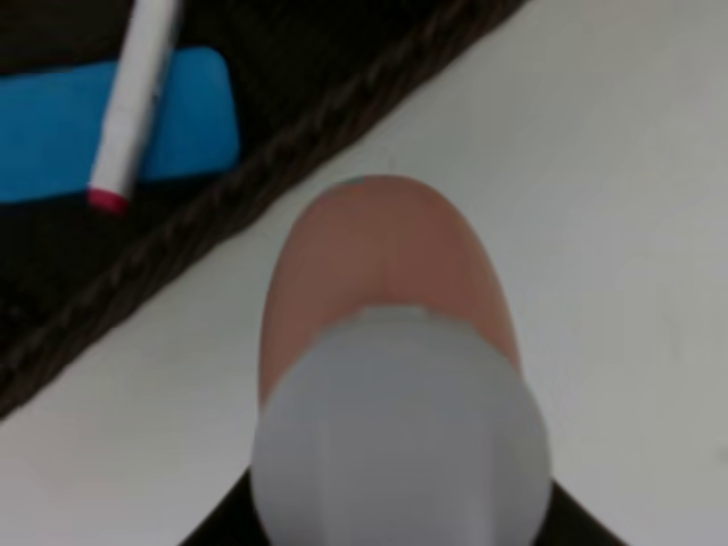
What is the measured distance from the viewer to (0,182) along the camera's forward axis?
275mm

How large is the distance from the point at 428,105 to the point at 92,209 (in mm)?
147

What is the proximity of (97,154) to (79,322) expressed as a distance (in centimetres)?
7.8

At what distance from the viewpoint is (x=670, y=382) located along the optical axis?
0.289 m

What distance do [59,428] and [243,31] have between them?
0.187 m

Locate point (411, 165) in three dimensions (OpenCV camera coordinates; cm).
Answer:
(1.7, -4.6, 28.8)

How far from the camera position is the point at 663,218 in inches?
11.25

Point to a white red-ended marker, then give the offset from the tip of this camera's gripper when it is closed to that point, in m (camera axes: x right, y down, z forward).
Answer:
(138,102), offset (-0.091, -0.096, 0.140)

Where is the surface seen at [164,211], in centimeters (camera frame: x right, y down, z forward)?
(-8.6, -2.7, 28.9)

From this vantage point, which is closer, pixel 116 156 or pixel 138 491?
pixel 116 156

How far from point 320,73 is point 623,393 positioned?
7.23 inches

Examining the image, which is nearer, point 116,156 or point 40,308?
point 116,156

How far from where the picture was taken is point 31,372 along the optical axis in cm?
23.6

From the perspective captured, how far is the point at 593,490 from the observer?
0.293 m

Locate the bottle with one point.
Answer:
(387,274)

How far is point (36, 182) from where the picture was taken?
0.275 meters

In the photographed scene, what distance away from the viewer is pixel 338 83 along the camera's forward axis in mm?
289

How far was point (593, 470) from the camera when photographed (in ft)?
0.960

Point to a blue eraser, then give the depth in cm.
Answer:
[195,137], 27.4 cm
